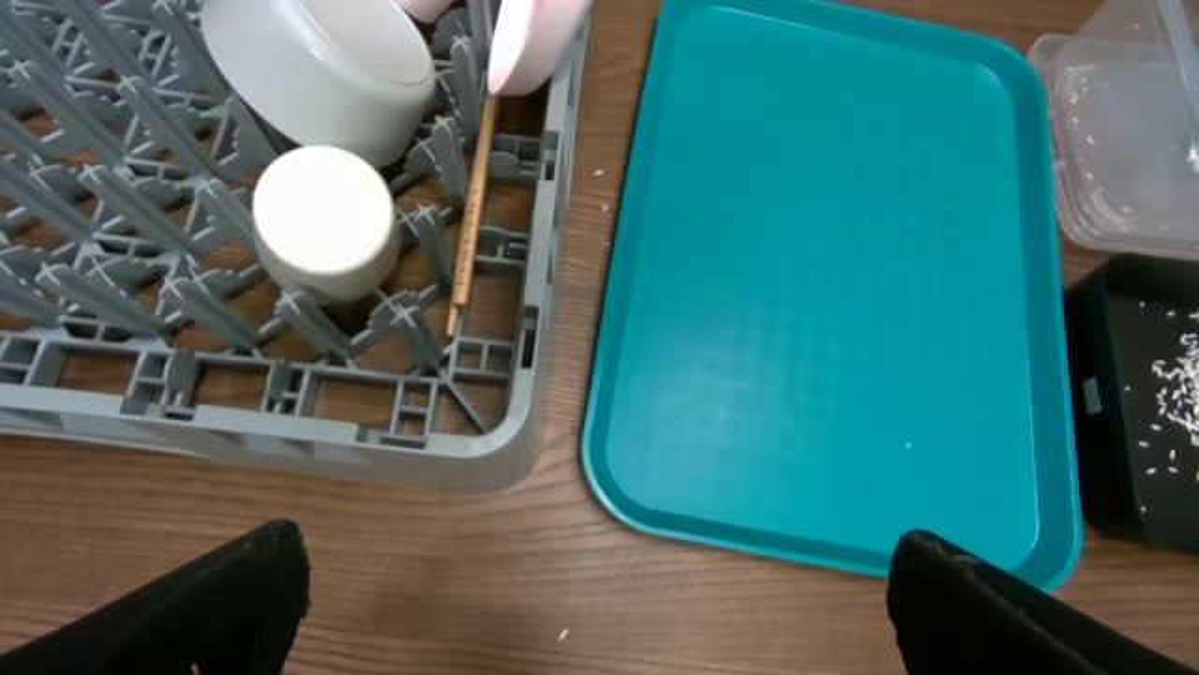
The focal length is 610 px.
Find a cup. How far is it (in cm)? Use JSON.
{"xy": [323, 59], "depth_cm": 27.9}
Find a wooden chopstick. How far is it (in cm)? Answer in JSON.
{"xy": [473, 218], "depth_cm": 35.1}
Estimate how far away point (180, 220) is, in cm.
36.9
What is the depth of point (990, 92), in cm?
47.3
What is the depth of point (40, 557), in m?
0.311
